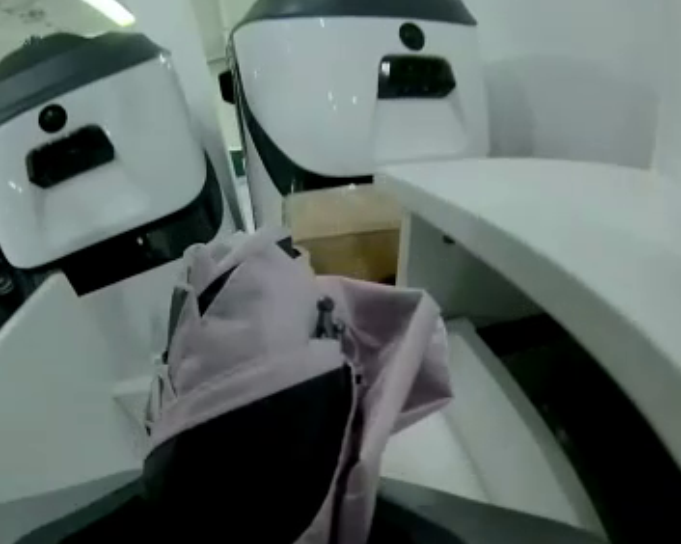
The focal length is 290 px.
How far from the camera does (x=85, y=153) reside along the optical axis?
38.3 cm

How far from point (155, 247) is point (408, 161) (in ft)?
1.755

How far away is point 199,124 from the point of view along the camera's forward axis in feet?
2.103

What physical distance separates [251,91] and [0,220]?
1.992 feet

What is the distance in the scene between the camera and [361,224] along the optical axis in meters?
0.342

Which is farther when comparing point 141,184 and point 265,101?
point 265,101

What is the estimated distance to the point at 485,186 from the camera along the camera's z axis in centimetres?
17.2

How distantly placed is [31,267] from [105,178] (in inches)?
9.53

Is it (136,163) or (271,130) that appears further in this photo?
(271,130)

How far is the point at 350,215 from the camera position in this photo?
1.193ft

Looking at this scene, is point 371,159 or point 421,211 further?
point 371,159

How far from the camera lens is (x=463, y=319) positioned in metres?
0.264

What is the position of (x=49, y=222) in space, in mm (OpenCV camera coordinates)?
(-526, -122, 368)

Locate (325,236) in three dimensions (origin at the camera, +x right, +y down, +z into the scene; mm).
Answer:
(-16, -40, 331)

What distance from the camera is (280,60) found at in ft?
1.693

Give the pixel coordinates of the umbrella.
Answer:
(278, 388)

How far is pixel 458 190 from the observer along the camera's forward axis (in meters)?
0.162

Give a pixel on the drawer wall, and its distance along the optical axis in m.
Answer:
(492, 425), 0.187 m

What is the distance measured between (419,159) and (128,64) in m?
0.583
